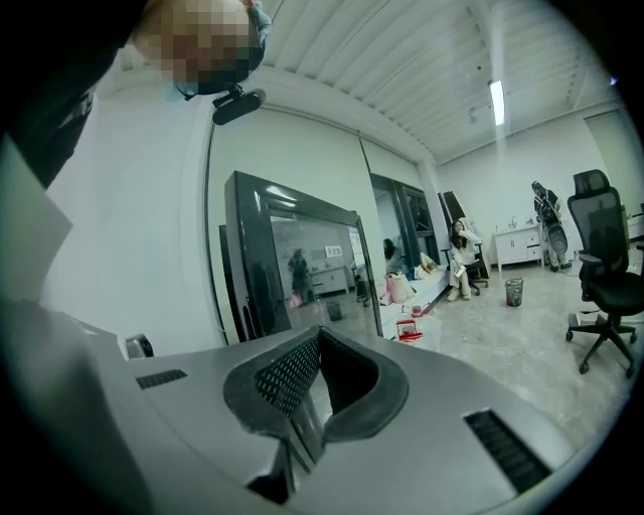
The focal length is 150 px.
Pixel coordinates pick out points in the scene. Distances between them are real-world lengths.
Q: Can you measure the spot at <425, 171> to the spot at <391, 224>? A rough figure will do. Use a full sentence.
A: The actual distance between the spot at <425, 171> and the spot at <391, 224> is close to 1.8 metres.
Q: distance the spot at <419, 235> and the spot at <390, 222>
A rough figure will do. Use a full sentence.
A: The distance of the spot at <419, 235> from the spot at <390, 222> is about 0.7 metres.
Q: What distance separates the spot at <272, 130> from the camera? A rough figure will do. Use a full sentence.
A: Along the camera's viewing axis, the spot at <272, 130> is 1.1 metres out.
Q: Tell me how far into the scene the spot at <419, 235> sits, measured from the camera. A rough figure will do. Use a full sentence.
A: From where the picture was taken, the spot at <419, 235> is about 2.3 metres away.
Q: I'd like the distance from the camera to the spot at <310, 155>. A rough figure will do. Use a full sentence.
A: The estimated depth of the spot at <310, 155> from the camera is 1.3 metres.
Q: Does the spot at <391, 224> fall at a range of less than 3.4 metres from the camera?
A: Yes.
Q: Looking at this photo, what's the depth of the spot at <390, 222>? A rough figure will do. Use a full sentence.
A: Looking through the camera, the spot at <390, 222> is about 2.1 metres away.
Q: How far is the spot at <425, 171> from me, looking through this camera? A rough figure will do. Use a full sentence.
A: In this image, the depth of the spot at <425, 171> is roughly 2.6 metres.
